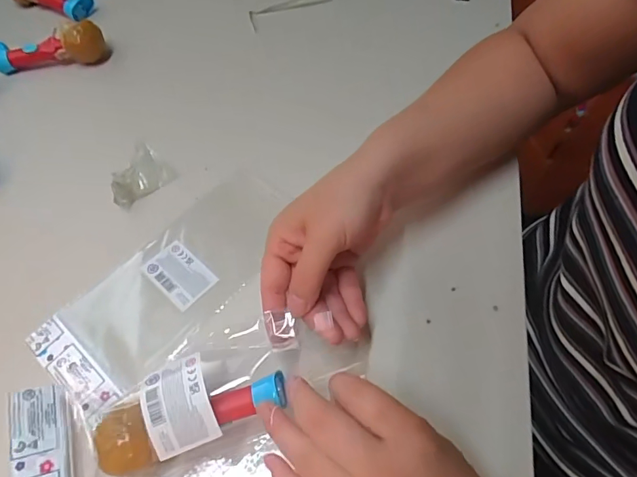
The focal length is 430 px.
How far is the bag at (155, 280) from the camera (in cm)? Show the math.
Endpoints: (56, 380), (281, 202)
Real span: about 24.5 cm
Apparent span = sqrt((281 - 56)^2 + (380 - 202)^2) = 287 px
Distance from the camera = focal length * real span / apparent span = 430 * 24.5 / 287 = 36.7 cm
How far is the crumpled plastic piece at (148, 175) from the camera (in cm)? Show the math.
Endpoints: (157, 156), (115, 204)
Real span: about 6.1 cm
Apparent span = sqrt((157 - 115)^2 + (204 - 156)^2) = 64 px
Distance from the camera = focal length * real span / apparent span = 430 * 6.1 / 64 = 41.0 cm
